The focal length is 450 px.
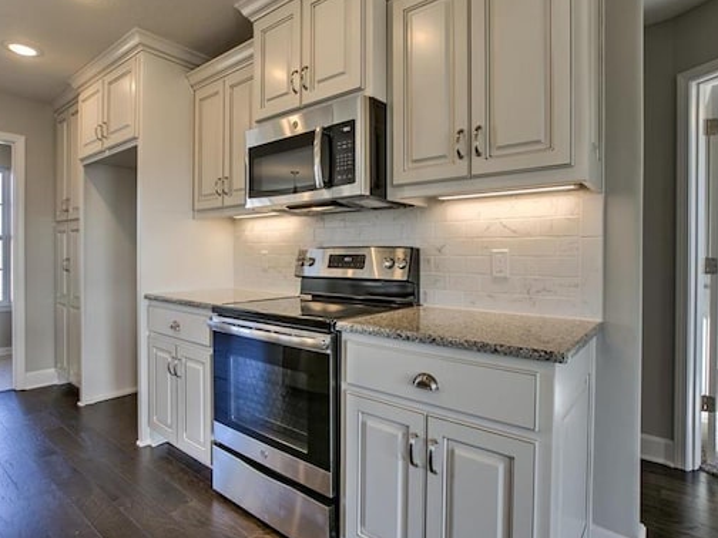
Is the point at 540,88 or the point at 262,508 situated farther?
the point at 262,508

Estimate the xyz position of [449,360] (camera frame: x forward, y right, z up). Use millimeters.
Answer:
(1350, 271, -275)

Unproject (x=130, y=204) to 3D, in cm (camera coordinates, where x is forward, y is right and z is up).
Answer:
(360, -187, 53)

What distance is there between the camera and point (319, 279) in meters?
2.42

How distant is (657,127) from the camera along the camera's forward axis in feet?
8.33

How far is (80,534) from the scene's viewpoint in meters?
1.84

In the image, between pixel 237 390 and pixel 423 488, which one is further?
pixel 237 390

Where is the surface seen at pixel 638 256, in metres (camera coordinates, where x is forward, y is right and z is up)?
(1.62, 1.00, 0.04)

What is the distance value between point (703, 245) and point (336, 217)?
1982 mm

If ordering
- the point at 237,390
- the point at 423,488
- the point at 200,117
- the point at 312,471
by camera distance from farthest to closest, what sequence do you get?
the point at 200,117, the point at 237,390, the point at 312,471, the point at 423,488

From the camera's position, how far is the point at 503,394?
4.13 feet

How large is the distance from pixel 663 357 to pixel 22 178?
488cm

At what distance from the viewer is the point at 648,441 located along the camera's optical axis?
2579 millimetres

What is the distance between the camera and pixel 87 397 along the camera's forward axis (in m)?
3.36

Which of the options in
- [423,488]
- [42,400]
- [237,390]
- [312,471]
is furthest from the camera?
[42,400]

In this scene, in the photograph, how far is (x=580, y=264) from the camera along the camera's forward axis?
1721 mm

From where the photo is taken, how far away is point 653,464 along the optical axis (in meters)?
2.52

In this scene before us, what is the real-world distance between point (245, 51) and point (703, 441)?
11.2ft

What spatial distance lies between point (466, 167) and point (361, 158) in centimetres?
44

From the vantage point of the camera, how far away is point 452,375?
1.35m

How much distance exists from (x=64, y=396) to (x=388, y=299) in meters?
3.02

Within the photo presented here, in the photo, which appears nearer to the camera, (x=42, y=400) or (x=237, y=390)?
(x=237, y=390)

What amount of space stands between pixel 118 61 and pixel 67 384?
109 inches
